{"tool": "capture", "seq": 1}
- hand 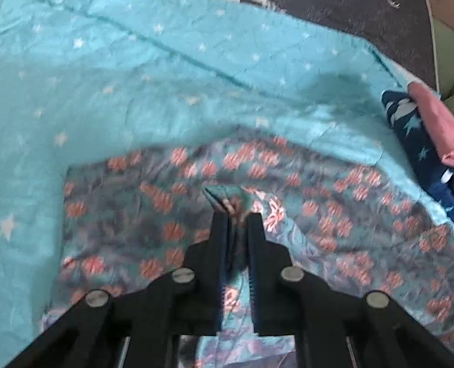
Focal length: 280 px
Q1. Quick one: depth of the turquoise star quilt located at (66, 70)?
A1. 40.6 centimeters

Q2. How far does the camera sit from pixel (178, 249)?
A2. 22.9 centimeters

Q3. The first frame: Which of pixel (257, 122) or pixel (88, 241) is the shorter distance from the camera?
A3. Pixel (88, 241)

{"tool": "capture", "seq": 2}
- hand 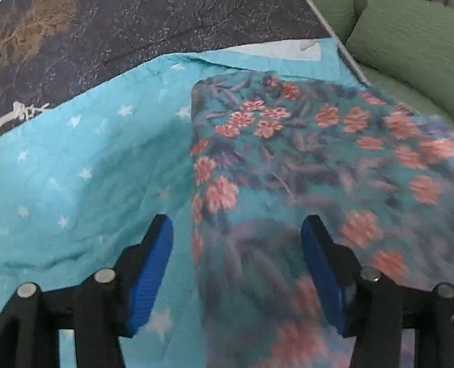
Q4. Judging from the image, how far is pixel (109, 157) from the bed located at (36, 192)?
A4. 14.8 centimeters

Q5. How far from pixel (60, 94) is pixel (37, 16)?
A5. 29.7 centimeters

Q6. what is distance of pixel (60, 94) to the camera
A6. 47.0 centimeters

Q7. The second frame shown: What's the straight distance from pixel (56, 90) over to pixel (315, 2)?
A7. 73.1 centimeters

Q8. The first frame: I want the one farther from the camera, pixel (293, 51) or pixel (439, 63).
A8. Pixel (439, 63)

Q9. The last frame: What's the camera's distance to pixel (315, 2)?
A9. 65.9 centimeters

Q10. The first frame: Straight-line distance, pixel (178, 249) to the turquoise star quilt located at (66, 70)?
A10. 39.5 centimeters

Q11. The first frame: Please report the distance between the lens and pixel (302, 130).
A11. 38.9 centimeters

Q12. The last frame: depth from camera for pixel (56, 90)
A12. 47.3 centimeters

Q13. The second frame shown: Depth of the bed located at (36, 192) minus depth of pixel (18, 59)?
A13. -9.1 centimeters

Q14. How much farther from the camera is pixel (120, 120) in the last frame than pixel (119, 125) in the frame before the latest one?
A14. 14.7 centimeters

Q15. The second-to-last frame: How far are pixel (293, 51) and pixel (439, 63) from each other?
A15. 79.8 centimeters

